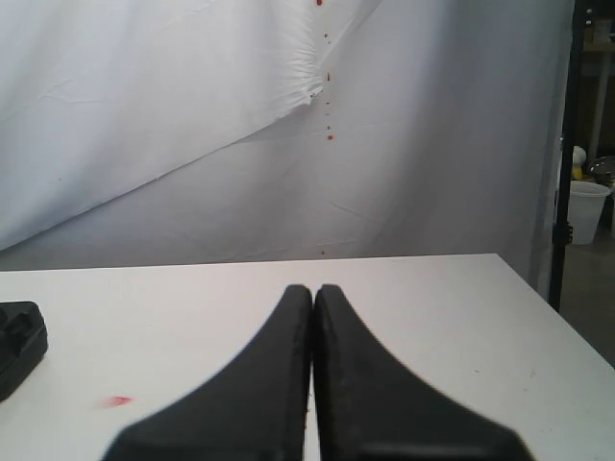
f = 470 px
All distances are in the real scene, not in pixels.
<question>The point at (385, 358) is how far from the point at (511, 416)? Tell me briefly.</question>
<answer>~39.5cm</answer>
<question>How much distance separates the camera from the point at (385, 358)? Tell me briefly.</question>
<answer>Its depth is about 8.2cm.</answer>
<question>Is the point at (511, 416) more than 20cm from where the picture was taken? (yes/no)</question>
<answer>Yes.</answer>
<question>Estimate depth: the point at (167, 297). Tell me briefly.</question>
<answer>Approximately 61.5cm.</answer>
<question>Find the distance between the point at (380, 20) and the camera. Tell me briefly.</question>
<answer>About 87.9cm.</answer>
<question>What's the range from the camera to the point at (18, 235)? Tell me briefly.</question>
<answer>Maybe 95.9cm.</answer>
